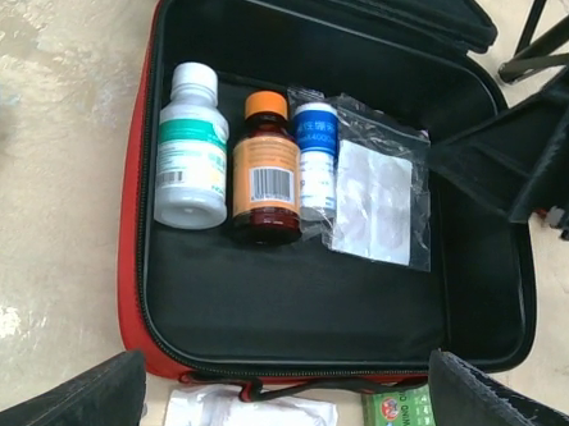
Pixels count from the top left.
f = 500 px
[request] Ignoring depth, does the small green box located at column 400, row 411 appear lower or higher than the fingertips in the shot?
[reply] Lower
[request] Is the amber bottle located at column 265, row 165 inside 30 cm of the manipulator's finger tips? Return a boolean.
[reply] True
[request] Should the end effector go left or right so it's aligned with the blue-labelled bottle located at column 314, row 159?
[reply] right
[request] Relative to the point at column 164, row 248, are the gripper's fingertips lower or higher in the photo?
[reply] Lower
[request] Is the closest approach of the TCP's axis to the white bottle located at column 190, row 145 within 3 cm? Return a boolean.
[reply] False
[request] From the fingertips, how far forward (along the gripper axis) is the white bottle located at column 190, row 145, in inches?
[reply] 6.7
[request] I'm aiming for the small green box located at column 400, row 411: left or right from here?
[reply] right
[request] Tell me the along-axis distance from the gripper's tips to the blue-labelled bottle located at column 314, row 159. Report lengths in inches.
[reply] 8.1
